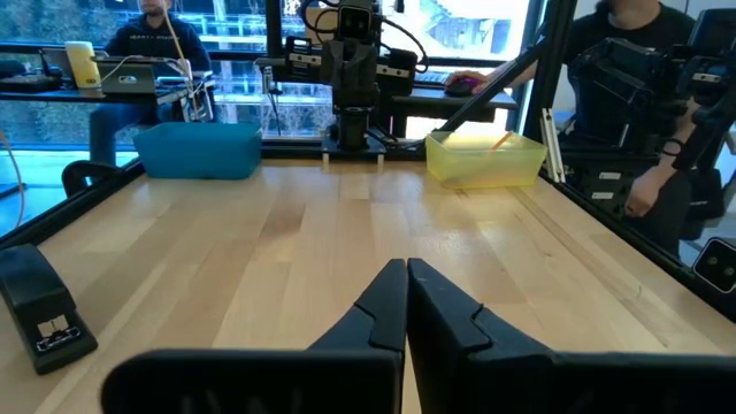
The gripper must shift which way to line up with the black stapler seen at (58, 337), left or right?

left

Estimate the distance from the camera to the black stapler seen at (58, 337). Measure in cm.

27.4 centimetres

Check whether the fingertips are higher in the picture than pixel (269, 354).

yes

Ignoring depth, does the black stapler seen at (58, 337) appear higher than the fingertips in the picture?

no

